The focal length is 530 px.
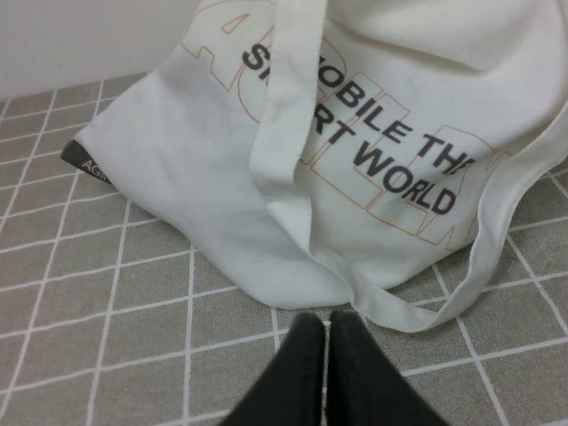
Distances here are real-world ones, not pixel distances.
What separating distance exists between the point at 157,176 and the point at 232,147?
66 millimetres

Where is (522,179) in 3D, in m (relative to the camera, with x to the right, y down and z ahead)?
(0.120, -0.017, 0.265)

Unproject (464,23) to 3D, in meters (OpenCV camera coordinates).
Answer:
(0.085, -0.089, 0.248)

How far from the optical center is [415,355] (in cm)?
25.9

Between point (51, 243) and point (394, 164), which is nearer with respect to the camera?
point (394, 164)

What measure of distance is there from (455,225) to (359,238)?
52mm

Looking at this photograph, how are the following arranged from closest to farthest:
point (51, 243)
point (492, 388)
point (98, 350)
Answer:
point (492, 388) < point (98, 350) < point (51, 243)

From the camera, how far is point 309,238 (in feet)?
0.825

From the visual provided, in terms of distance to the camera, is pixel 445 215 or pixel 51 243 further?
pixel 51 243

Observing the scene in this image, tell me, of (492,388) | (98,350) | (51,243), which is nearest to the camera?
(492,388)

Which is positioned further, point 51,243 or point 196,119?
point 51,243

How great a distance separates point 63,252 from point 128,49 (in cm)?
26.1

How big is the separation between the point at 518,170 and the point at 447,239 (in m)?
0.049

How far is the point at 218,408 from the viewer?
258mm

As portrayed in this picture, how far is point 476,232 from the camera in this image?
11.09 inches

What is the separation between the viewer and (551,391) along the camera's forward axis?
23.3 centimetres

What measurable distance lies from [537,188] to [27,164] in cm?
39.7

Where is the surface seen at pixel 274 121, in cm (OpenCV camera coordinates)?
(-0.4, -4.1, 24.3)

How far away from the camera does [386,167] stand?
0.248 meters

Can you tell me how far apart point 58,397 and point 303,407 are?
0.242 meters

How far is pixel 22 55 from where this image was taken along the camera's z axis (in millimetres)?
543

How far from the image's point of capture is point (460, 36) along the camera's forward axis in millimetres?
251

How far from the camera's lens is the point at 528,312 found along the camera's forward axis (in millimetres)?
266
